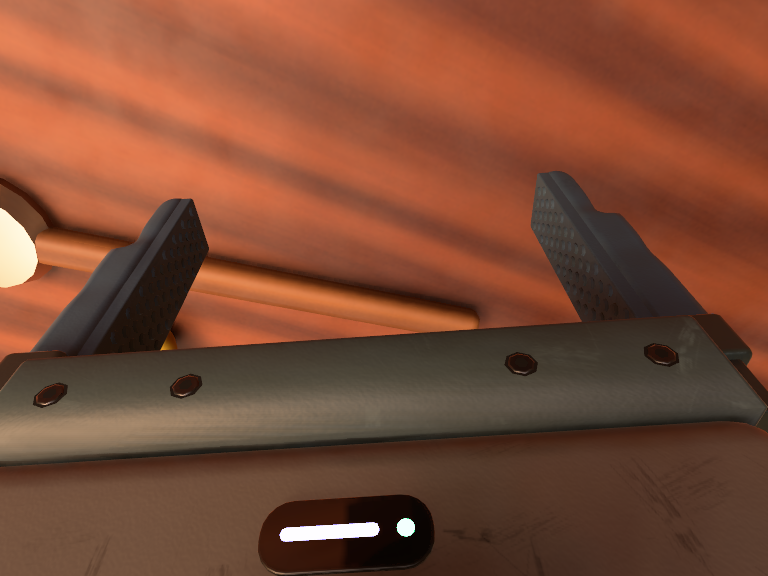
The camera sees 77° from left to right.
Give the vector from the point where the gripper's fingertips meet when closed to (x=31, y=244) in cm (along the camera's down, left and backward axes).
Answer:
(0.6, 15.1, -5.3)

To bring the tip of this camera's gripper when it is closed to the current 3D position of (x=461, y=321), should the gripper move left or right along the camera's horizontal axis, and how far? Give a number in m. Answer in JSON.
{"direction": "right", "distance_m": 0.046}

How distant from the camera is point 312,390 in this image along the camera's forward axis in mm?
71

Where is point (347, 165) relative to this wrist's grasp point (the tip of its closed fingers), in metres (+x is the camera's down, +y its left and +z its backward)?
(-0.028, 0.010, -0.048)

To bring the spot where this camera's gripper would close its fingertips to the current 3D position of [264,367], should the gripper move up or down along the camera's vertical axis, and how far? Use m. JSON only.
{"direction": "down", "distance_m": 0.038}

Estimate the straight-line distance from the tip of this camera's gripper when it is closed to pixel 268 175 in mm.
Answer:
72

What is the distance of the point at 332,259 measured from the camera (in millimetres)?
240

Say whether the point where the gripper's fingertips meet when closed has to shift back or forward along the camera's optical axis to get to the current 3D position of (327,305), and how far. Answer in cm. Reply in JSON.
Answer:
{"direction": "forward", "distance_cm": 7.9}

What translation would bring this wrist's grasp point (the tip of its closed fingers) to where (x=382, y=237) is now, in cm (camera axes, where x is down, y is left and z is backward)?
(0.1, -0.5, -7.1)

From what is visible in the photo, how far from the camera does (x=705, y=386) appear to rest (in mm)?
67

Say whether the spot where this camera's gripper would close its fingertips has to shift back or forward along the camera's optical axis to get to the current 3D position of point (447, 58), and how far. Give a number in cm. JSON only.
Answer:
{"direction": "forward", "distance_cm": 2.3}

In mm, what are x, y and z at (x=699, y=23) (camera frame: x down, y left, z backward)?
(-98, -117, -179)

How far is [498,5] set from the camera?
17.4 centimetres

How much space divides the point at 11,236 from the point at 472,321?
0.712ft

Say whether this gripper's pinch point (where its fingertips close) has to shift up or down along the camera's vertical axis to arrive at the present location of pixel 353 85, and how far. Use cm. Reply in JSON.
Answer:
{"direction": "up", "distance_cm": 5.4}

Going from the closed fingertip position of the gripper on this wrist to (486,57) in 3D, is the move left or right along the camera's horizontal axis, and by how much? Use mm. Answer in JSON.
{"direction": "right", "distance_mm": 45}

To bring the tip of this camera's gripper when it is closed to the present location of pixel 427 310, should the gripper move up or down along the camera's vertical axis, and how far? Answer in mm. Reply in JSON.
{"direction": "down", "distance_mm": 37}

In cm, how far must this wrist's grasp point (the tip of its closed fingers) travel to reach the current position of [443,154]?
6.5
